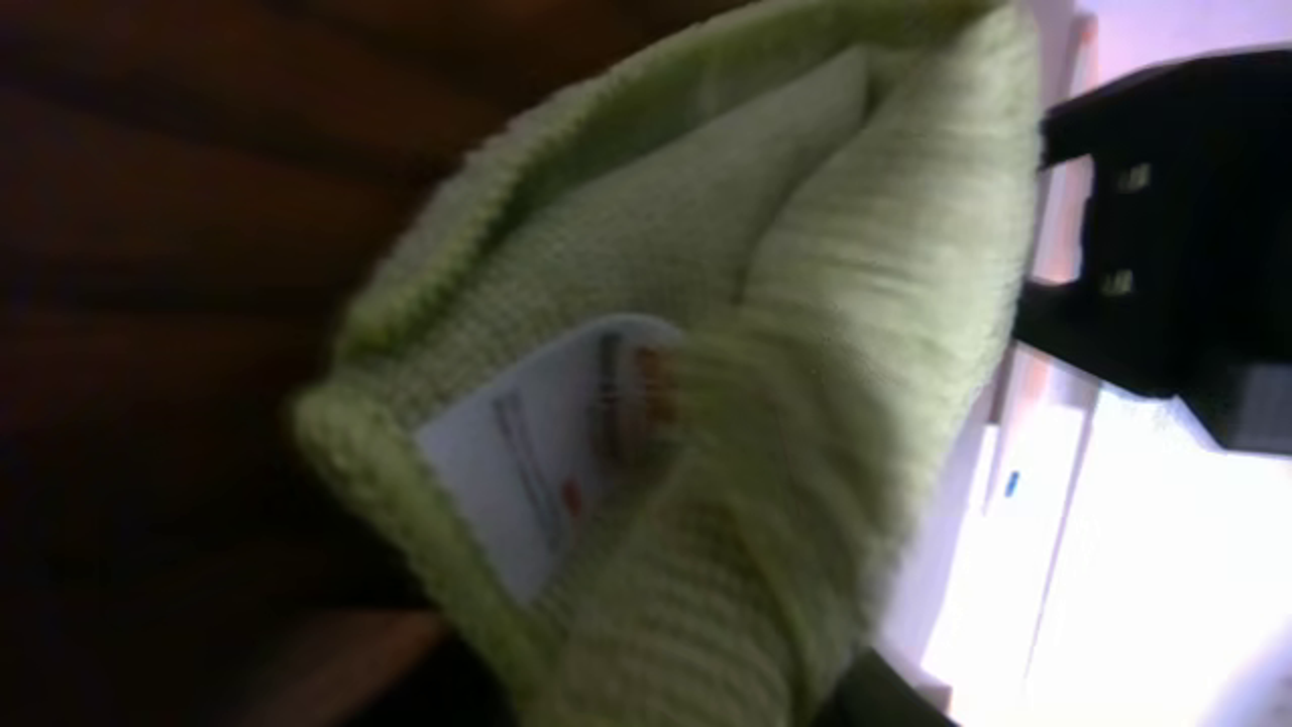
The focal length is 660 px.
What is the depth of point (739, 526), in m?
0.073
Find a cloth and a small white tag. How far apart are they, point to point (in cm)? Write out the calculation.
Cloth: at (764, 190), depth ≈ 9.3 cm
Small white tag: at (527, 447), depth ≈ 7.3 cm
Offset in the image plane ≈ 4.5 cm
Depth offset = 9.3 - 7.3 = 2.0 cm
Total distance = √(offset in the image plane² + depth offset²) = √(4.5² + 2.0²) = 4.9 cm
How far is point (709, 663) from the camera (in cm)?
6.6
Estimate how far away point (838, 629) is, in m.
0.069
